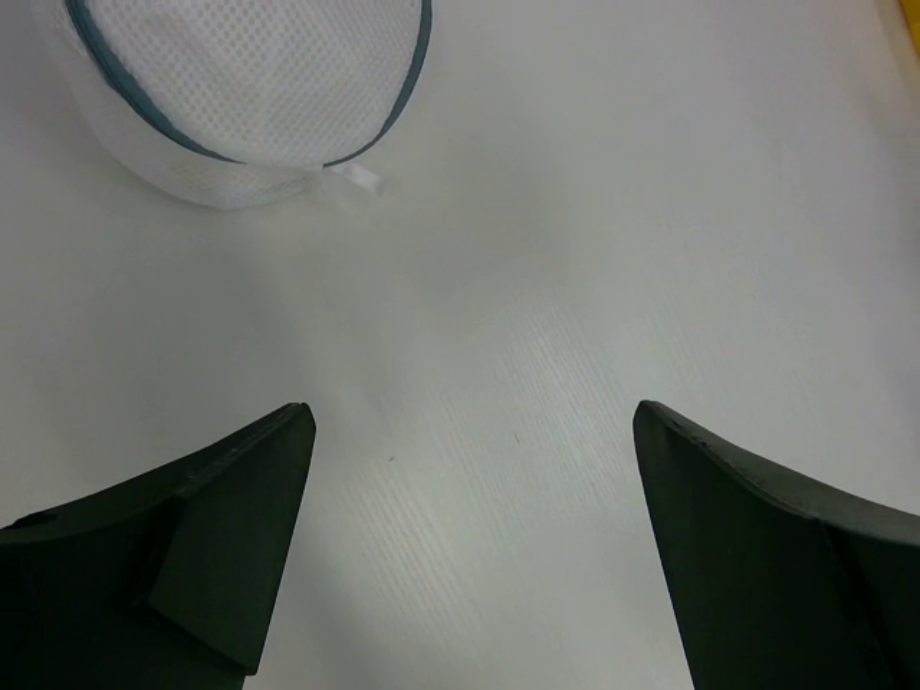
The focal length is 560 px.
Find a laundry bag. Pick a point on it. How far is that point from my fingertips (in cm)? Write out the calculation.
Where the fingertips would meet: pixel (470, 418), depth ≈ 14.9 cm
Laundry bag: pixel (222, 99), depth ≈ 25.1 cm
Forward = object depth - fingertip depth = 25.1 - 14.9 = 10.2 cm
Right of the fingertips ≈ -11.2 cm
Down from the fingertips ≈ -13.0 cm
Distance = sqrt(forward^2 + right^2 + down^2) = sqrt(10.2^2 + (-11.2)^2 + (-13.0)^2) = 20.0 cm
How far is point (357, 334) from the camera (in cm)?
36.5
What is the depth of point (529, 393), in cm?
39.4
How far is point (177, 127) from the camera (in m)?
0.249
